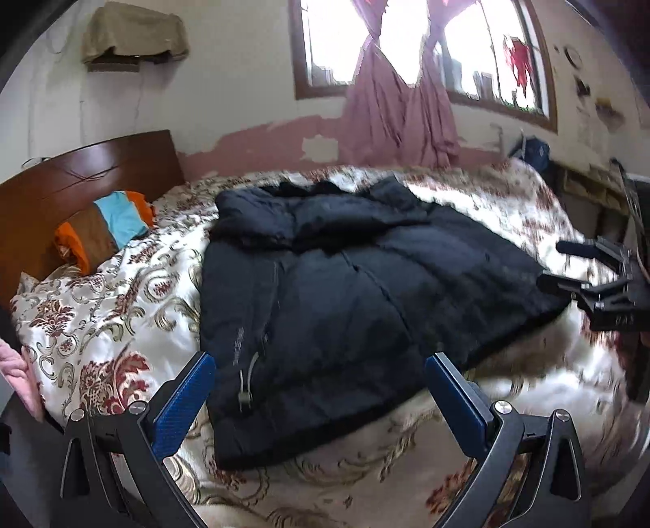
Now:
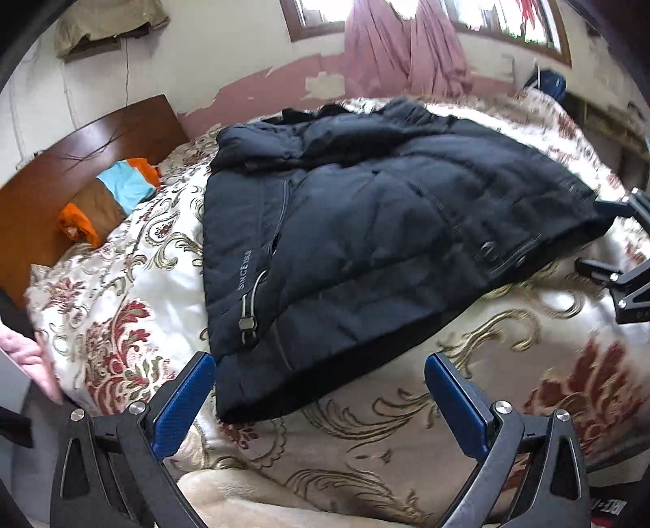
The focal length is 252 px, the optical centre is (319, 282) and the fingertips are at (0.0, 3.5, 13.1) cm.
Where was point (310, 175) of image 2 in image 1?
[299, 264]
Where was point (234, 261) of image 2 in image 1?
[229, 336]
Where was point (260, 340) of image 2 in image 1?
[254, 411]
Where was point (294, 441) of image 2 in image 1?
[275, 487]
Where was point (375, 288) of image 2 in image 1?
[344, 382]
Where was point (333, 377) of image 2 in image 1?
[308, 442]
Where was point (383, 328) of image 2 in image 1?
[348, 411]
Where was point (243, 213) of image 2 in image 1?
[238, 291]
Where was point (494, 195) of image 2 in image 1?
[452, 302]
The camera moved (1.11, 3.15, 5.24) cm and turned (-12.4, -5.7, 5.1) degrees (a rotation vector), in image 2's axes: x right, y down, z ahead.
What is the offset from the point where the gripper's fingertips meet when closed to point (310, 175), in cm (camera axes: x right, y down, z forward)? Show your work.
In image 1: (299, 264)
Lens distortion: too large to triangulate
Estimated depth ≈ 28.5 cm
Right of the camera ≈ -1.1 cm
Down from the camera ≈ -13.0 cm
Offset = (right, down, depth) - fingertips = (-1.1, -13.0, 28.5) - (0.0, 3.5, 13.1) = (-1.1, -16.5, 15.4) cm
Between the fingers? no
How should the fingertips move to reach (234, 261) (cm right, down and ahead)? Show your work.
In image 1: (229, 336)
Lens distortion: too large to triangulate
Estimated depth ≈ 23.4 cm
Right of the camera ≈ -8.3 cm
Down from the camera ≈ -2.1 cm
Offset = (right, down, depth) - fingertips = (-8.3, -2.1, 23.4) - (0.0, 3.5, 13.1) = (-8.3, -5.6, 10.3) cm
Between the fingers? no
